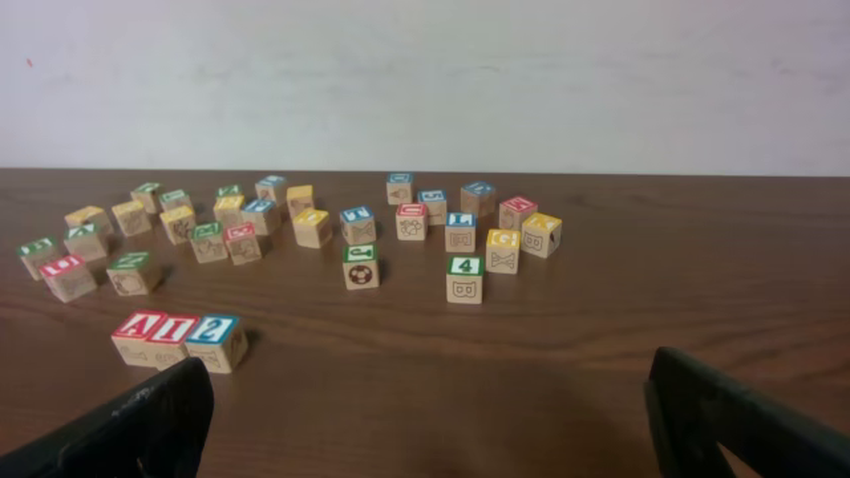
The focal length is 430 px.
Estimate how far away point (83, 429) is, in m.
0.066
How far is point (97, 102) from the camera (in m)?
0.648
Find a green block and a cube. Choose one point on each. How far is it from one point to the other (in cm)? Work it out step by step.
Green block: at (130, 260), depth ≈ 40.2 cm
Cube: at (541, 226), depth ≈ 42.0 cm
Offset in the image plane ≈ 39.1 cm
Depth offset = 42.0 − 40.2 = 1.8 cm
Distance = √(offset in the image plane² + depth offset²) = √(39.1² + 1.8²) = 39.1 cm
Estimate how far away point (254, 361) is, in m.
0.328
